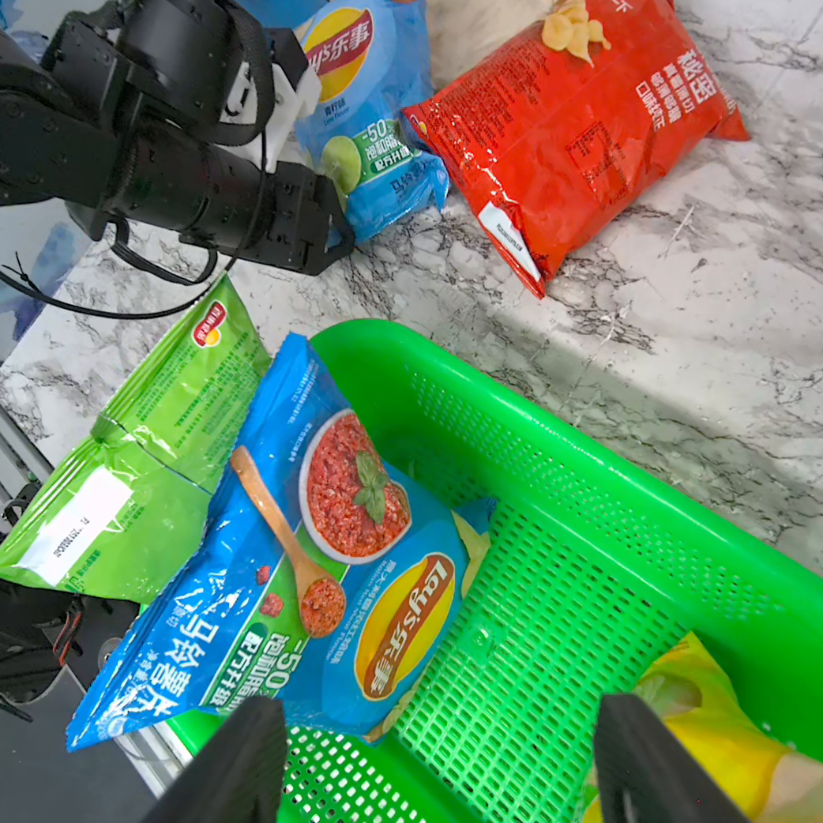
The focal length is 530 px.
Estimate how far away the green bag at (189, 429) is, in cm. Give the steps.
Real size: about 14.7 cm
Opposite edges: (62, 590), (260, 341)
Apparent size = sqrt((260 - 62)^2 + (590 - 341)^2) = 318 px
Depth = focal length * real size / apparent size = 530 * 14.7 / 318 = 24.5 cm
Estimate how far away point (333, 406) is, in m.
0.23
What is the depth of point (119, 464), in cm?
24.5
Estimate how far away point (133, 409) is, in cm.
24.6
